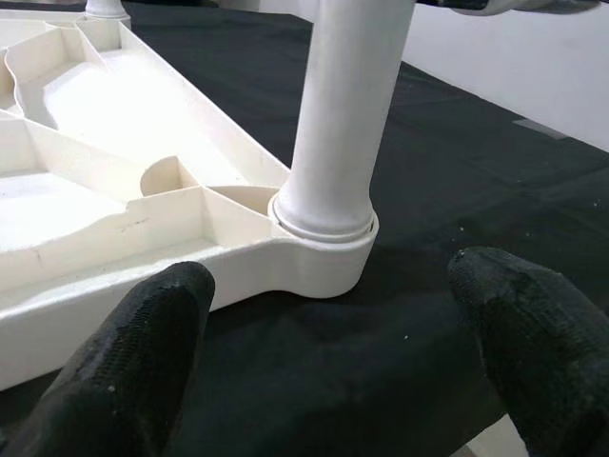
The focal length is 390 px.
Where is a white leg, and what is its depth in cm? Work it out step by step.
Position in the image: (322, 204)
Endpoints: (301, 108), (383, 124)
Apparent span = √((383 − 301)² + (124 − 108)²) = 84 px
True span ≈ 3.6 cm
Depth = focal length × true span ÷ apparent span = 390 × 3.6 ÷ 84 = 16.7 cm
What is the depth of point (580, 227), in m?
0.325
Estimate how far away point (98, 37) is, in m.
0.476
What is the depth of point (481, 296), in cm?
8.3
